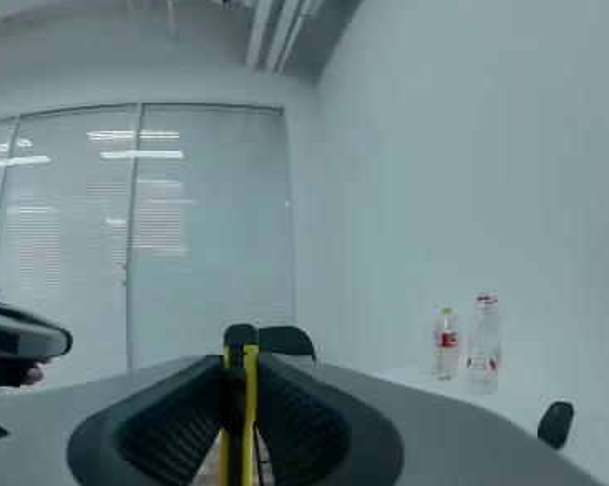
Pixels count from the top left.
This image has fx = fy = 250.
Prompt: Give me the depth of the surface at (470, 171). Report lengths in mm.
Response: Somewhere near 825 millimeters.

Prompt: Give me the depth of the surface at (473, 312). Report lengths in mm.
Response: Somewhere near 807 millimeters.

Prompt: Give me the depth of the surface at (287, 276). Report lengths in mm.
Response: Somewhere near 1760 millimeters.

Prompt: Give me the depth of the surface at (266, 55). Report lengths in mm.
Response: Somewhere near 1821 millimeters.

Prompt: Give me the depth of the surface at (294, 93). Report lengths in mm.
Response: Somewhere near 1975 millimeters.

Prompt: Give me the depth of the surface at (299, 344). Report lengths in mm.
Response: Somewhere near 1618 millimeters.

